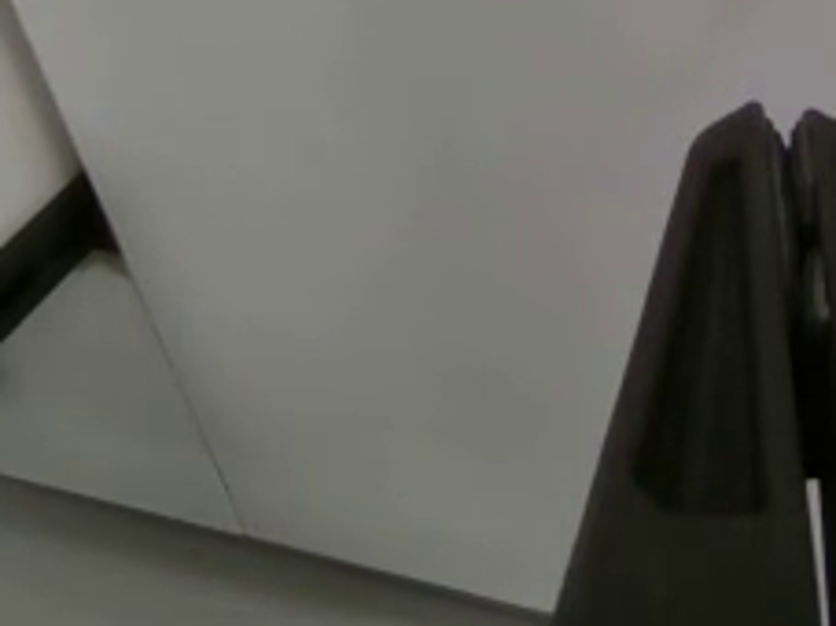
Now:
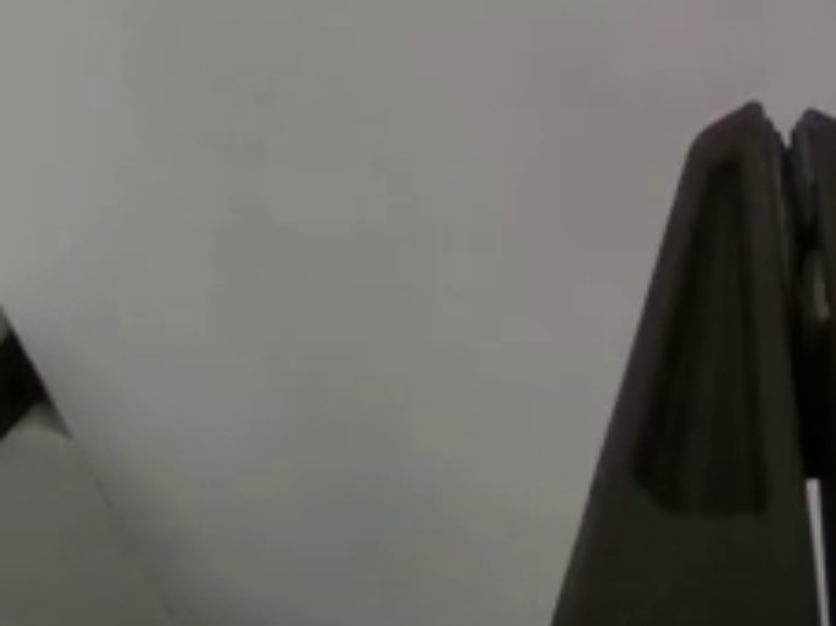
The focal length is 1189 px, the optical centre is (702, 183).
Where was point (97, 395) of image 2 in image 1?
[154, 239]
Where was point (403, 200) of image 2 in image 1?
[434, 10]
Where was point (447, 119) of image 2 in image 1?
out of view
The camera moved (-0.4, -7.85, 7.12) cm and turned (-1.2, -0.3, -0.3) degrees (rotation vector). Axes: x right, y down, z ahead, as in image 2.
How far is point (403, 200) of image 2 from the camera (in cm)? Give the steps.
In image 1: (434, 10)
Lens distortion: small
Corrected for the turn = (434, 10) rotated by (1.2, 0.3, 0.3) degrees = (441, -17)
Parallax in y = -17 - 200 = -217 px
Pixels from centre = -17 - 183 = -200 px
Depth = (focal length * move down - pixels from centre * move ahead) / parallax = (1189 * (-7.85) - (-200) * 7.12) / (-217) = (-9333.65 - (-1424)) / (-217) = -7909.65 / (-217) = 36.4 cm
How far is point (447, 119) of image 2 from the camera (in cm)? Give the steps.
In image 1: out of view, so can't triangulate
Depth by eye: about 33.4 cm
